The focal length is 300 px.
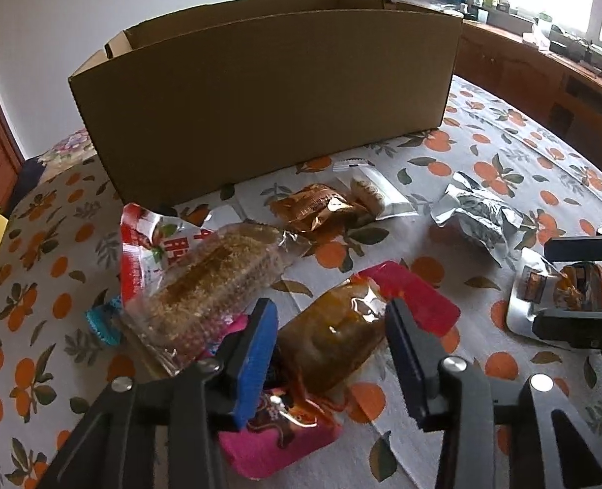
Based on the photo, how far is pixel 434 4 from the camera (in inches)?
46.49

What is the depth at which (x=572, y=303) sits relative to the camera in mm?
126

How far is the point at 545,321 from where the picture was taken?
0.11 meters

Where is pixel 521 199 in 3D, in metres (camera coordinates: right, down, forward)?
(0.186, -0.036, 0.204)

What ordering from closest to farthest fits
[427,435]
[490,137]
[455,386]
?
1. [455,386]
2. [427,435]
3. [490,137]

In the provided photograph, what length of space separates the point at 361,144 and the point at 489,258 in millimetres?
146

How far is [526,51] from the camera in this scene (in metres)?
0.82

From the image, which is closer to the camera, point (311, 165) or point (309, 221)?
point (309, 221)

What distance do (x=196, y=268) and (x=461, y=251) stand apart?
0.523 ft

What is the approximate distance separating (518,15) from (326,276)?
1.99 m

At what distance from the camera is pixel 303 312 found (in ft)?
0.42

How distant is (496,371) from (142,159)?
0.816ft

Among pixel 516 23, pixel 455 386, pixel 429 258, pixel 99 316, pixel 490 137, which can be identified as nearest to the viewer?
pixel 455 386

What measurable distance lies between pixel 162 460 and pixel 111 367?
0.202ft

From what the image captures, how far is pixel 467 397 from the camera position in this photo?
59 mm

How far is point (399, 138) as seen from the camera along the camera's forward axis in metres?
0.26

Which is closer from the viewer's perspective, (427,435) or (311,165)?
(427,435)

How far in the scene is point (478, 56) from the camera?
107.6 centimetres

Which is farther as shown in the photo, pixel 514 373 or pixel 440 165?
pixel 440 165

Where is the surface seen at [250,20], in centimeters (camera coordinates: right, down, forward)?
(-3.3, -12.7, 13.8)

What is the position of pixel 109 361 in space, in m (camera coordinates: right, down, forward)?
(-0.113, 0.069, 0.141)

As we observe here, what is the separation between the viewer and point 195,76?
0.15m

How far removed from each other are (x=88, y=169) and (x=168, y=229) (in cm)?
20.3
